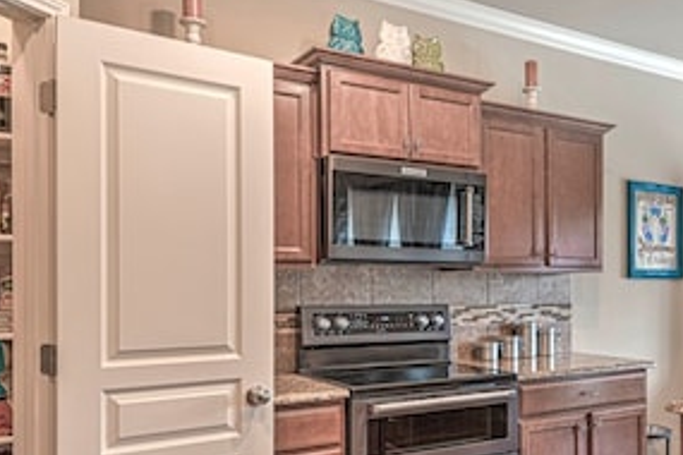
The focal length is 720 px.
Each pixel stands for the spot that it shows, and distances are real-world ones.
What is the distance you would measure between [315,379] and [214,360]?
0.66 m

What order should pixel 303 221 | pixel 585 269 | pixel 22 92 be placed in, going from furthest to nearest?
pixel 585 269
pixel 303 221
pixel 22 92

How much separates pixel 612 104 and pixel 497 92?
0.89 meters

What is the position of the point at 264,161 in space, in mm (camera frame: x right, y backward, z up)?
(-230, -2557, 207)

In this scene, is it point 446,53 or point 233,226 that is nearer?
point 233,226

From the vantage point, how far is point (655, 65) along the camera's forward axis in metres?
4.42

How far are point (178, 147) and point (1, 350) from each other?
101 cm

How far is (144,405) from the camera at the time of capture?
2273 millimetres

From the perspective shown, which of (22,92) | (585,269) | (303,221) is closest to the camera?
(22,92)

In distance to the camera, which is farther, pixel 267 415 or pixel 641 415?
pixel 641 415

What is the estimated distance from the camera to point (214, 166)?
2.47m

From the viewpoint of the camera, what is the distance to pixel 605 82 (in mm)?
4274

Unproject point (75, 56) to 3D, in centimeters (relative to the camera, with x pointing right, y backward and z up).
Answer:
(-70, -230, 46)

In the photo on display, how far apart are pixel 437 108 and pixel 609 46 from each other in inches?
64.4

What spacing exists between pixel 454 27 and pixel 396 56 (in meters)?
0.70

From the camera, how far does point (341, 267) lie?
335cm

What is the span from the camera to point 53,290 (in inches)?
87.4

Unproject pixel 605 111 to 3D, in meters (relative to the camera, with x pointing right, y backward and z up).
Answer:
(1.60, -4.25, 0.71)

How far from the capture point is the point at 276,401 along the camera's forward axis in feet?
8.34

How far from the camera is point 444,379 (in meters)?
2.81

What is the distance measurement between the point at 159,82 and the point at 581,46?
270cm

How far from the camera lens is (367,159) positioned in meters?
3.07
